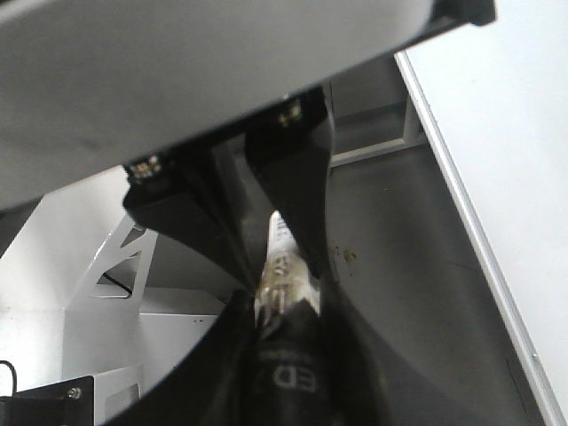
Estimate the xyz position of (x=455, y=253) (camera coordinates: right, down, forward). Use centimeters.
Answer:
(43.2, 12.5, 108.8)

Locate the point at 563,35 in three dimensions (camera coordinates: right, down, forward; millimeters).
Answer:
(224, -133, 349)

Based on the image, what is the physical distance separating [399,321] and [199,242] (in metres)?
0.986

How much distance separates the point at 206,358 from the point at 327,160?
0.214ft

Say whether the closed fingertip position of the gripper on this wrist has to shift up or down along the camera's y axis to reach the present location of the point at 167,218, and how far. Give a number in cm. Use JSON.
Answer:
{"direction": "up", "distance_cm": 2.7}

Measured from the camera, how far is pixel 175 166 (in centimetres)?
12.0

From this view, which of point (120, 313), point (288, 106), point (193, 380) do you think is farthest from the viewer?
point (120, 313)

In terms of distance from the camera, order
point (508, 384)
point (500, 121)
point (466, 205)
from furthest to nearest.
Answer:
point (508, 384) → point (466, 205) → point (500, 121)

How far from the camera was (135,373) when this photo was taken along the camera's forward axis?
1.494ft

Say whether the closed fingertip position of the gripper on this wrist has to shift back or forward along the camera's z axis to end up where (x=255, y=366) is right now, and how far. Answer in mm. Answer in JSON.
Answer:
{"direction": "back", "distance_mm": 34}

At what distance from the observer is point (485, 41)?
16.56 inches

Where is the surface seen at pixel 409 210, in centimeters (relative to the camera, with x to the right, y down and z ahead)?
(34.1, 2.1, 116.4)

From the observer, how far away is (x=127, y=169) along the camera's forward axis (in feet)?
0.398

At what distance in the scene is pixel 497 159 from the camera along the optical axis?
405mm

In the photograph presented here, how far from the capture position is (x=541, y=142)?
0.365 meters

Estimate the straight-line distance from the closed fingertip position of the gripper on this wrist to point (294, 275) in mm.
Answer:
15

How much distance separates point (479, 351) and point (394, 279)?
239mm

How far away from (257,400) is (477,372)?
3.408ft

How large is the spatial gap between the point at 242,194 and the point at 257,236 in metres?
0.015

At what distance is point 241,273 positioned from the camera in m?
0.157

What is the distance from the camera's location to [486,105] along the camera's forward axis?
0.417 metres

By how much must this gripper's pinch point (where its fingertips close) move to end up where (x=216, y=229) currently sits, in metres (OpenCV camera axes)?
(-0.023, -0.024, 0.021)

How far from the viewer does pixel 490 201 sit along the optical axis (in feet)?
1.348

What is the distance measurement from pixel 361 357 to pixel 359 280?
1058 mm

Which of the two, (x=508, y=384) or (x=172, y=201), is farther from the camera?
(x=508, y=384)

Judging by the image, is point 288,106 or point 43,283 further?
point 43,283

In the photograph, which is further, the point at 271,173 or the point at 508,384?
the point at 508,384
